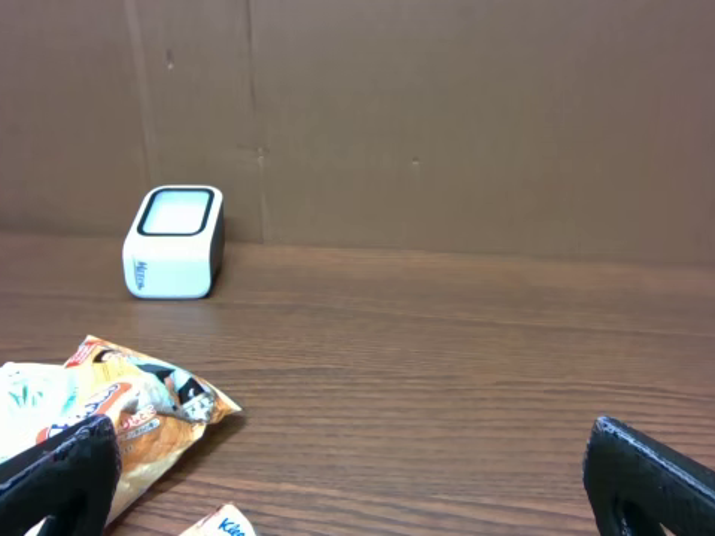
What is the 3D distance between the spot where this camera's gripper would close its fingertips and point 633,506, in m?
0.050

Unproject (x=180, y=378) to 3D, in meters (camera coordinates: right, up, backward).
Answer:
(-0.117, -0.074, -0.318)

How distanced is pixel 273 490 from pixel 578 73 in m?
0.513

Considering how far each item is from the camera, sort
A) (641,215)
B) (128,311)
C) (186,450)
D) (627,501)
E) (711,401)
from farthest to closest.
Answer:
(641,215) → (128,311) → (711,401) → (186,450) → (627,501)

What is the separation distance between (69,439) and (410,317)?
16.39 inches

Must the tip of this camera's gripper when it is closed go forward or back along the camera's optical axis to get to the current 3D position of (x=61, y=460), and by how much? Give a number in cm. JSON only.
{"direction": "back", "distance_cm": 1.8}

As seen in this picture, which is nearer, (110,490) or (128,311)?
(110,490)

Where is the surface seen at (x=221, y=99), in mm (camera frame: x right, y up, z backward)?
(-163, 202, -573)

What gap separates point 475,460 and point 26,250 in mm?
600

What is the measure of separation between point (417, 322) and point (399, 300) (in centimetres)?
4.6

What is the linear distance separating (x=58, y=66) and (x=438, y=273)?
1.711 ft

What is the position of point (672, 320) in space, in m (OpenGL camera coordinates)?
(0.318, -0.053, -0.490)

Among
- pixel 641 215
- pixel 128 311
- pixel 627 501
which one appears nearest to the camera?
pixel 627 501

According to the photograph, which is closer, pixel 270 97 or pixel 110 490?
pixel 110 490

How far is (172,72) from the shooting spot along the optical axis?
564mm

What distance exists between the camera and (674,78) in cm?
52.4

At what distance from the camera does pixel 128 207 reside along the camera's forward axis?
646mm

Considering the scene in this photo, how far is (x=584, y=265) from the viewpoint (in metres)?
0.607

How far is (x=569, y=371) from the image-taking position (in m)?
0.412

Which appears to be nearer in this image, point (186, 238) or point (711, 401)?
point (711, 401)

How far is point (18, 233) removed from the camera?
2.186 ft

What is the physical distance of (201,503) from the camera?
0.288 meters

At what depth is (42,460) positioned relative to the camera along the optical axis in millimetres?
73

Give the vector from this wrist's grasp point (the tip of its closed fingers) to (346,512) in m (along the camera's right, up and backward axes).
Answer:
(-0.005, -0.111, -0.191)

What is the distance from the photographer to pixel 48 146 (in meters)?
0.618

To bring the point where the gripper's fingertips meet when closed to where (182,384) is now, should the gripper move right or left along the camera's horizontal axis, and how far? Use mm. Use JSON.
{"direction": "left", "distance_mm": 113}

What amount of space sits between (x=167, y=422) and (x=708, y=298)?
561mm
